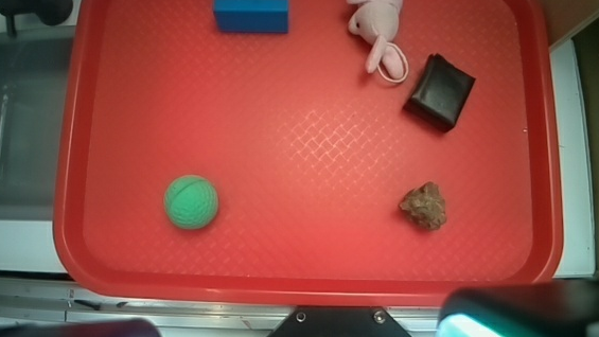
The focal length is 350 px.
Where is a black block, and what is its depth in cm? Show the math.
Position in the image: (440, 91)
Endpoints: (426, 121), (454, 65)
Apparent span = √((454 - 426)² + (121 - 65)²) = 63 px
True span ≈ 5.0 cm
Depth = focal length · true span / apparent span = 350 · 5.0 / 63 = 27.8 cm
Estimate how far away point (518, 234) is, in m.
0.29
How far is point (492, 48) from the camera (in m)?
0.30
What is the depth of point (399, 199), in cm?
29.0
